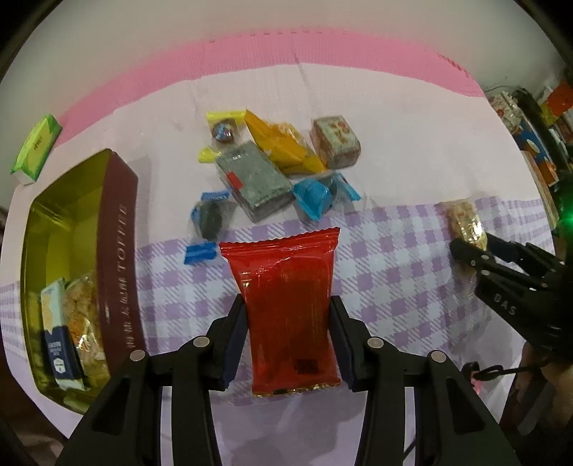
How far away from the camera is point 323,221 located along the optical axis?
17.5cm

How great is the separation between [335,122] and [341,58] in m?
0.20

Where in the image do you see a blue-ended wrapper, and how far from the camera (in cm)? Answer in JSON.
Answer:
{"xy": [210, 222], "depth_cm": 15.6}

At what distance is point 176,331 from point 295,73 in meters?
0.33

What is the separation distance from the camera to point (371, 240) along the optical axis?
170 mm

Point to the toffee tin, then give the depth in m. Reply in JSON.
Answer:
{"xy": [118, 251], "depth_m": 0.140}

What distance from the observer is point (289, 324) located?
0.341 feet

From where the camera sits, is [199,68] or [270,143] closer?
[270,143]

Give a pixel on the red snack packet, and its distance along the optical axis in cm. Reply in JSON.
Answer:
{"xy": [288, 305], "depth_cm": 10.6}

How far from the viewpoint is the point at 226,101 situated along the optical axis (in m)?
0.22

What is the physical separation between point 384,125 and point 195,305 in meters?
0.26

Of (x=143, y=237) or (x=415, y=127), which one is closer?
(x=143, y=237)

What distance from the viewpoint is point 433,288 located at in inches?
6.21

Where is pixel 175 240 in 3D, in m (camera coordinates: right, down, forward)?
(-0.094, -0.002, 0.169)

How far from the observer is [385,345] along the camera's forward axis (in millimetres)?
71

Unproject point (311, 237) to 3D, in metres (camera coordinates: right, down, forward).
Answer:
(0.013, -0.003, 0.116)

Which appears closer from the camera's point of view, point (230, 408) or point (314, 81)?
point (230, 408)

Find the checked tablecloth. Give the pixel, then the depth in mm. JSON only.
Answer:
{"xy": [394, 272], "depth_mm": 162}

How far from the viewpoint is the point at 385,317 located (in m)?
0.15

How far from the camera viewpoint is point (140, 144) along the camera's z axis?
0.659 feet

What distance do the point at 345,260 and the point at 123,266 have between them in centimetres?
18.0
